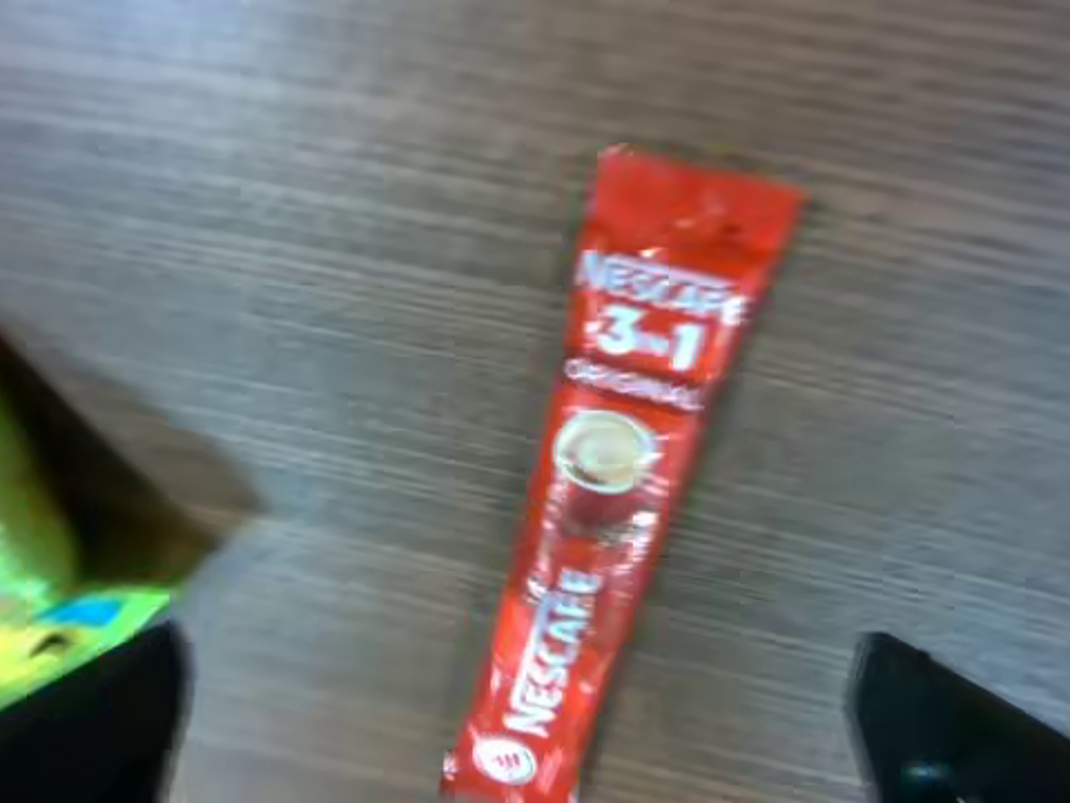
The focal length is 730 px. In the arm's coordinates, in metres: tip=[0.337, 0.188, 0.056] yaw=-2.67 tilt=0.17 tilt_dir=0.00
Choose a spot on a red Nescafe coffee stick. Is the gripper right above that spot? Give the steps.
Red Nescafe coffee stick: at (620, 447)
Going straight down, the gripper lands at: (559, 488)
Gap right in the picture: about 0.011 m
Gap up in the picture: about 0.009 m
Picture right, in the arm's axes = (cos(yaw), sin(yaw)) = (cos(-2.67), sin(-2.67)) = (-0.891, -0.454)
Picture up, in the arm's axes = (-sin(yaw), cos(yaw)) = (0.454, -0.891)
Move = gap right * picture right + gap up * picture up = 0.011 * (-0.891, -0.454) + 0.009 * (0.454, -0.891) = (-0.006, -0.013) m
Target = tip + move = (0.337, 0.188) + (-0.006, -0.013) = (0.331, 0.175) m
Length of the move = sqrt((-0.006)^2 + (-0.013)^2) = 0.014 m
Lined up (within 0.02 m)? 0.014 < 0.02, so yes
